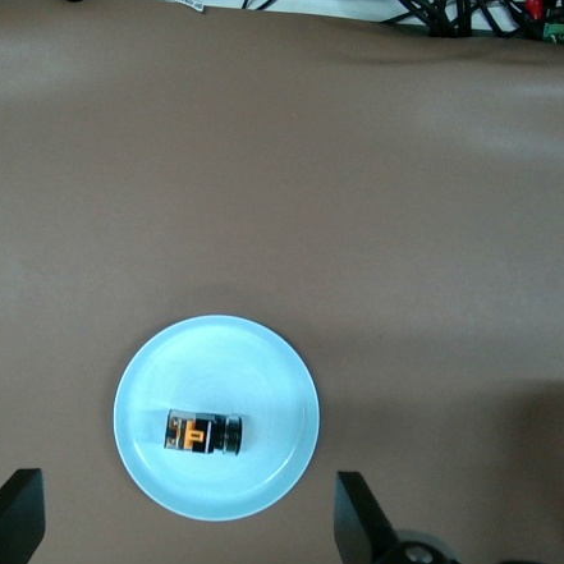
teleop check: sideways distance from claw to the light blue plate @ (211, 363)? right 2 mm
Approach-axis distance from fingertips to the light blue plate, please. 298 mm
